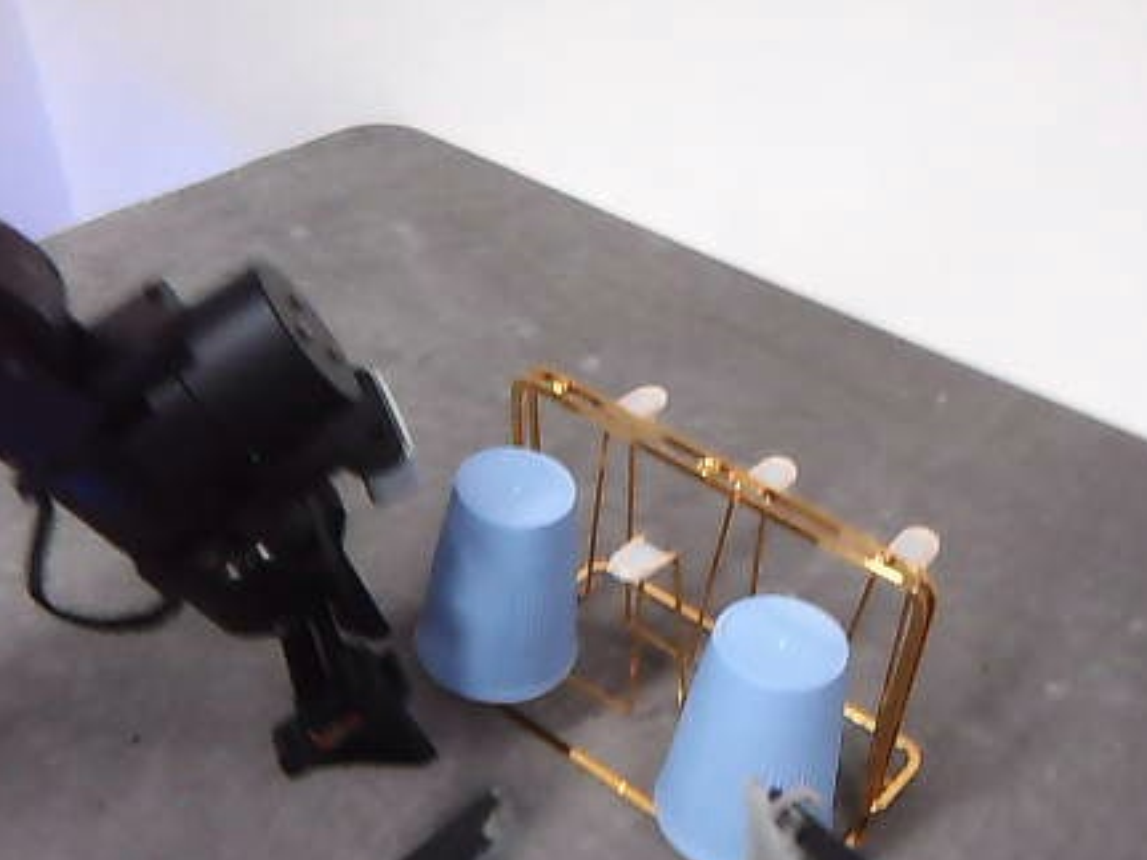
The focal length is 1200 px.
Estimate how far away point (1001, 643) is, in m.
0.693
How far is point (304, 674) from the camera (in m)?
0.537
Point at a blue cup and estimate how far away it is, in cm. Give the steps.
Pixel: (765, 712)
Edge pixels: (685, 710), (837, 765)
Size in pixels = √((837 - 685)² + (765 - 710)²) = 162 px
Actual size ≈ 6.8 cm
Depth = focal length × actual size / size in pixels = 1200 × 6.8 / 162 = 50.4 cm
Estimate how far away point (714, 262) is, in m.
0.986
